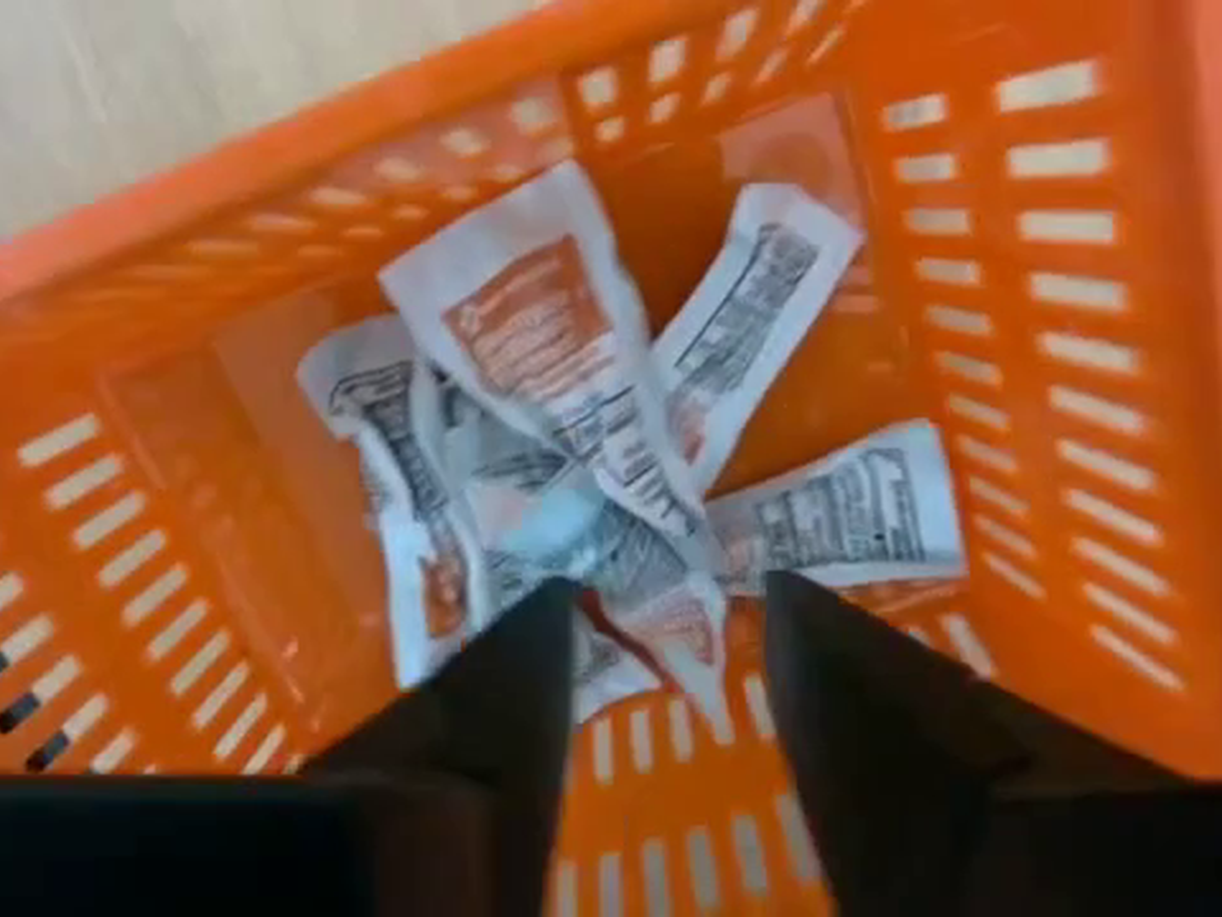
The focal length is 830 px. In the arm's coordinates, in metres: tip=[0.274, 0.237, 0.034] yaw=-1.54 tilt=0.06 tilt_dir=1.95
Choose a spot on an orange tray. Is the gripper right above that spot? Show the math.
Orange tray: pixel (77, 640)
Spot straight below the gripper: (663, 565)
Error right in the picture ≈ -0.084 m
Error up in the picture ≈ -0.010 m
Picture right, in the arm's axes = (cos(yaw), sin(yaw)) = (cos(-1.54), sin(-1.54)) = (0.031, -1.000)
Picture up, in the arm's axes = (-sin(yaw), cos(yaw)) = (1.000, 0.031)
Move = error right · picture right + error up · picture up = -0.084 · (0.031, -1.000) + (-0.010) · (1.000, 0.031) = (-0.013, 0.084) m
Goal = tip + move = (0.274, 0.237) + (-0.013, 0.084) = (0.261, 0.321) m
Distance to move = √((-0.013)² + 0.084²) = 0.085 m
Lined up (within 0.02 m)? 0.085 ≥ 0.02, so no
